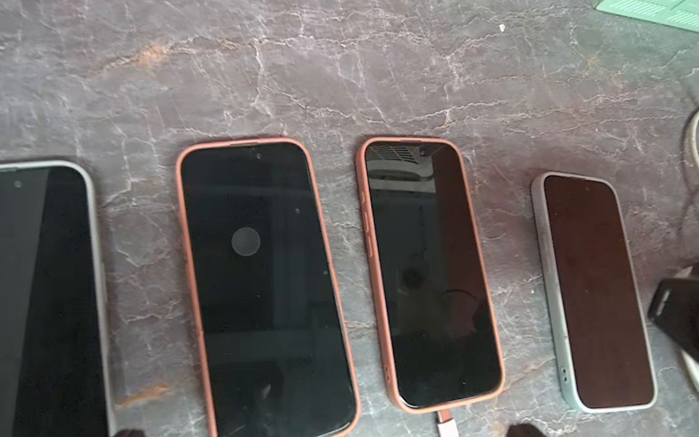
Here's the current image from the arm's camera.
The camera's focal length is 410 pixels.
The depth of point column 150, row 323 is 20 centimeters.
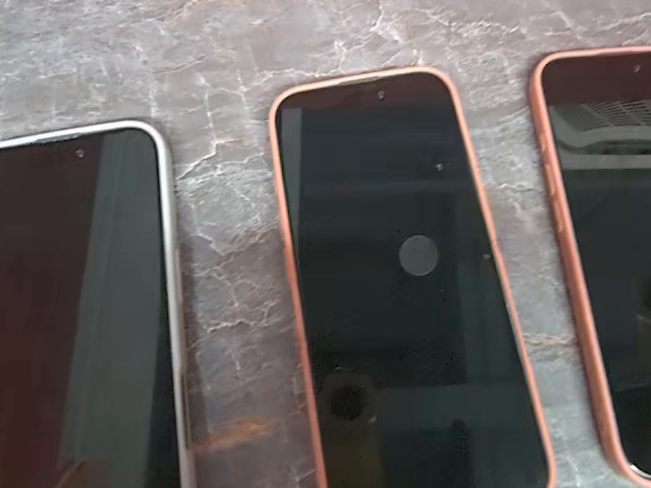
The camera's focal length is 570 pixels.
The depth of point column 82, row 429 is 20 centimeters.
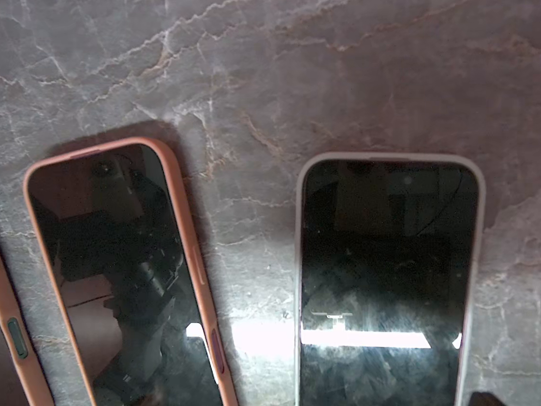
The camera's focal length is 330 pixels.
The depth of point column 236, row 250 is 16 centimeters.
